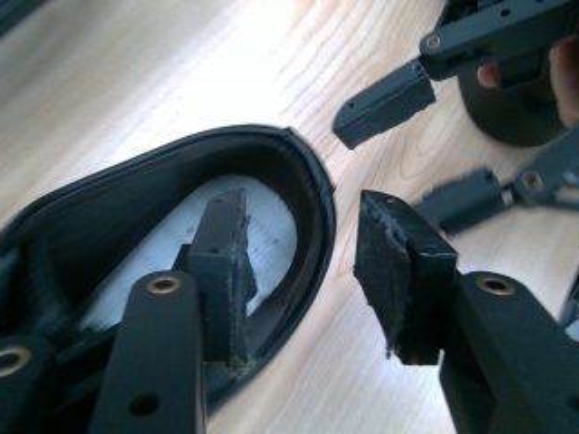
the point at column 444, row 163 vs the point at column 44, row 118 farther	the point at column 444, row 163
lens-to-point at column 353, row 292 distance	0.221 m
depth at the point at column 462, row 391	0.071 m
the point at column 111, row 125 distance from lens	0.210 m
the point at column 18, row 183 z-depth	0.190 m
